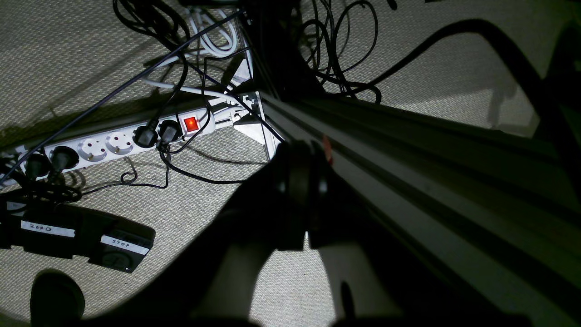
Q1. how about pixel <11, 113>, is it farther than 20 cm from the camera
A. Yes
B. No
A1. A.

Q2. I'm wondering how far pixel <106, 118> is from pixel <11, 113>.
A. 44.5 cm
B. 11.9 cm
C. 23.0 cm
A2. B.

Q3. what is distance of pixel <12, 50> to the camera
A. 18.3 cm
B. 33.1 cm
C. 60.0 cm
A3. B.

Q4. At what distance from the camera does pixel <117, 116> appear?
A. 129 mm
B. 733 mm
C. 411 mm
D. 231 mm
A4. C.

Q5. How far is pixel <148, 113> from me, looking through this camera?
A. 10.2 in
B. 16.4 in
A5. B.

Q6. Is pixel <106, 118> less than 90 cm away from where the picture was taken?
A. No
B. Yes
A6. B.

